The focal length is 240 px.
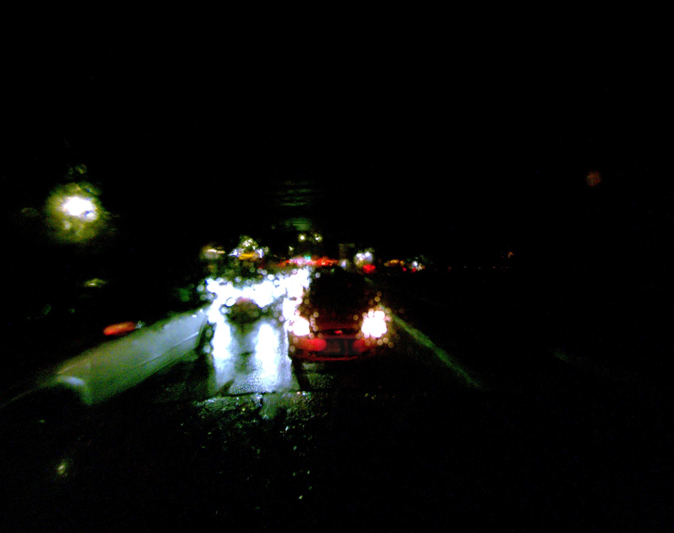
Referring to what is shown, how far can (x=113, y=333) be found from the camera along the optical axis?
8.76 feet

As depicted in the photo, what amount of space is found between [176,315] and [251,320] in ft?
14.6

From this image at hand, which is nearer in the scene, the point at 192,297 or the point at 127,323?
the point at 127,323

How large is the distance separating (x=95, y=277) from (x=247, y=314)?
9.74m

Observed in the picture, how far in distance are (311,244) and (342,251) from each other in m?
39.4

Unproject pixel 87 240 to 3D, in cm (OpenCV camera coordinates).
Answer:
(-1208, -136, 1140)

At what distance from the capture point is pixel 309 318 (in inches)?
152

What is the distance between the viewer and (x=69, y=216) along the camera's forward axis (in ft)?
34.9

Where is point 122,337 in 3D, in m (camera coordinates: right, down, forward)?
(-2.32, 0.73, 2.55)

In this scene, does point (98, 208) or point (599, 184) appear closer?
point (599, 184)

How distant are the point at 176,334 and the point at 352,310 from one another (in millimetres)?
2746

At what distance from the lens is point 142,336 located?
289 cm

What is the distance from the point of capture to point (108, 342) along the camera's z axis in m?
2.38

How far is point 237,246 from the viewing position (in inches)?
2985

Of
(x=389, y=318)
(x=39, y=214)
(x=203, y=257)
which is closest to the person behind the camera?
(x=389, y=318)

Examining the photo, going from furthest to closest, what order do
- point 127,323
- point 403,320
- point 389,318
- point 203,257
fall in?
point 203,257, point 389,318, point 403,320, point 127,323

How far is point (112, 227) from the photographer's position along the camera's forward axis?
12686 millimetres

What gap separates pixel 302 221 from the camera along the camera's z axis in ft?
60.2

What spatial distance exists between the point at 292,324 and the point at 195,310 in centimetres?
185

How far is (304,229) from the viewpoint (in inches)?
841

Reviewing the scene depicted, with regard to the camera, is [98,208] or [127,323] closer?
[127,323]

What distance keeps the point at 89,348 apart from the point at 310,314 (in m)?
2.65

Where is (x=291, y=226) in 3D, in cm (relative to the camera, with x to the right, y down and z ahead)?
(-398, -364, 2031)
